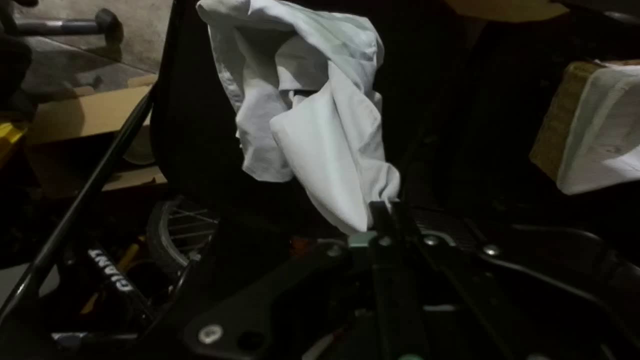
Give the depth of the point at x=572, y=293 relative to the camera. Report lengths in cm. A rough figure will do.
10 cm
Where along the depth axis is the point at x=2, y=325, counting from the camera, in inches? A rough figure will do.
13 in
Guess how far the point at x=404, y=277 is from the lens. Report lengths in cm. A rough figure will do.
10 cm
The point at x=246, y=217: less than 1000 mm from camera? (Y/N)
Y
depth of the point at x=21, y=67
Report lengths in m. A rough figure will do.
0.85 m
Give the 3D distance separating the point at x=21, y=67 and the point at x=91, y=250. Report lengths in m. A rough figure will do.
0.47 m
